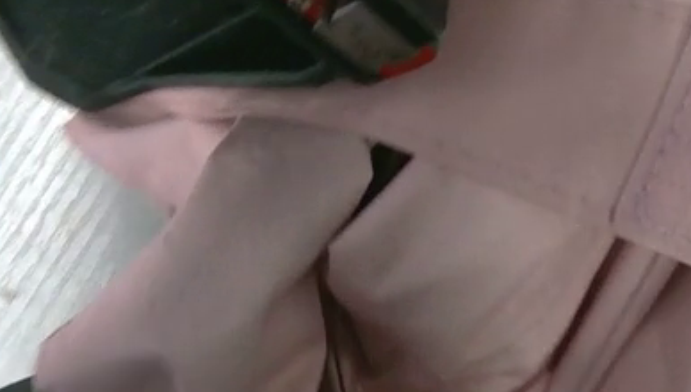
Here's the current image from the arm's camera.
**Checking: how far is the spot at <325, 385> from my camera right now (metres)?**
0.102 metres.

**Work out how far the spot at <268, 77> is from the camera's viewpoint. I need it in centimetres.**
10.2 centimetres.

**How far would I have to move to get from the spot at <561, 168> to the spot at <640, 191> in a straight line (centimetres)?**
0.9 centimetres.

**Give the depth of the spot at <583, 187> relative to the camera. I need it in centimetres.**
8.5 centimetres.

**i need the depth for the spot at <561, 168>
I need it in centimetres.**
8.6 centimetres.

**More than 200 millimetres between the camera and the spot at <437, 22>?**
No.

